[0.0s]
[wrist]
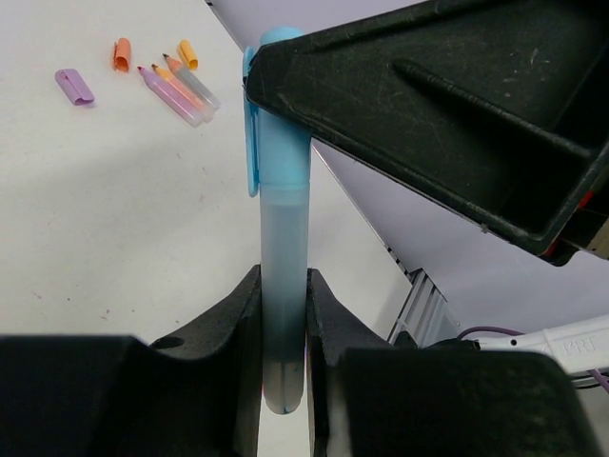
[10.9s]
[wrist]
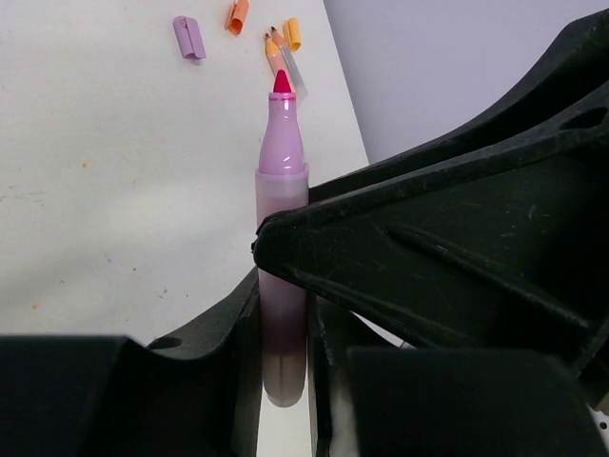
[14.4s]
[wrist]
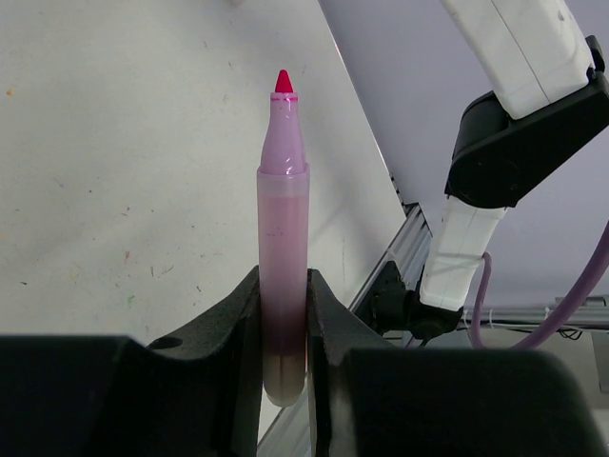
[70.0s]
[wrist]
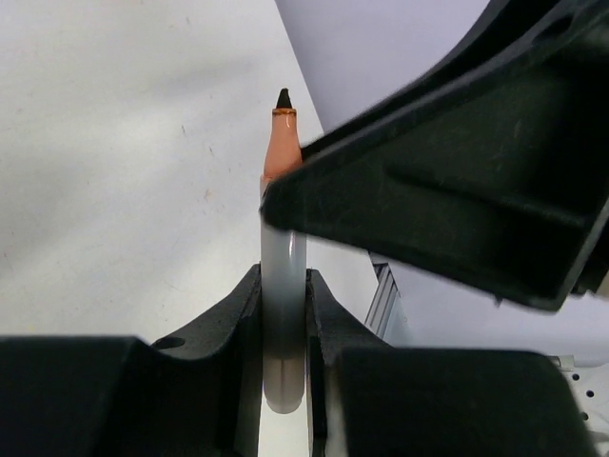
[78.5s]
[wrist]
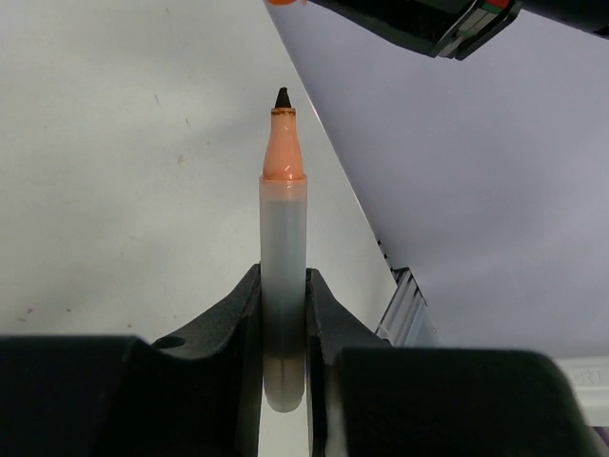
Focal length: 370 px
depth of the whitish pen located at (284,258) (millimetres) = 111
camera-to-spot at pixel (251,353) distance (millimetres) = 91
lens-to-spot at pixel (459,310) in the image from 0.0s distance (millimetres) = 782
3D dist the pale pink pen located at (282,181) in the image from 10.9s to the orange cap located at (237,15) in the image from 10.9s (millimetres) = 417
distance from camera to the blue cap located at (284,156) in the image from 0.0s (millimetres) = 100
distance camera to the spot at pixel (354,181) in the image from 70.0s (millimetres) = 99
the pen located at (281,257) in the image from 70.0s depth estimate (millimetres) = 111
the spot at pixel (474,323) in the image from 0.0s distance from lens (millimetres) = 776
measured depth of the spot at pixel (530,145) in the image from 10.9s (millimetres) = 79
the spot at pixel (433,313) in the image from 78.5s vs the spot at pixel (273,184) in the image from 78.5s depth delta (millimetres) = 631
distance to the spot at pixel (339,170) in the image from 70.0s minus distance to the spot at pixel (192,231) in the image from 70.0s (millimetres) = -240
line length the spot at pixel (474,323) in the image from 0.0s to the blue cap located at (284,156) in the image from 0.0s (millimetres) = 798
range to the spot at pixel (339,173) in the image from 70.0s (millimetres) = 98
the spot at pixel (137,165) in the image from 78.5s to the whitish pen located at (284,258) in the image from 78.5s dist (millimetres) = 266
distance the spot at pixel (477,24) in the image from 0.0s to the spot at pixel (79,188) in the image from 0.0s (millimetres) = 392
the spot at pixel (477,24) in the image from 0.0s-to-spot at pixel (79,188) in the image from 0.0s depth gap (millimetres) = 287
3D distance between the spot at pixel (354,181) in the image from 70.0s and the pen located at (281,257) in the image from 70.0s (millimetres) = 31
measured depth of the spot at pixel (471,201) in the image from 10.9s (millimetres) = 86
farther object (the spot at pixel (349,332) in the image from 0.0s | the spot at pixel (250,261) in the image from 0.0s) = spot at pixel (250,261) in the image from 0.0s
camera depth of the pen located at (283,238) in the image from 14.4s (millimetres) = 103
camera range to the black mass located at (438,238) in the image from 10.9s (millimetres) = 89
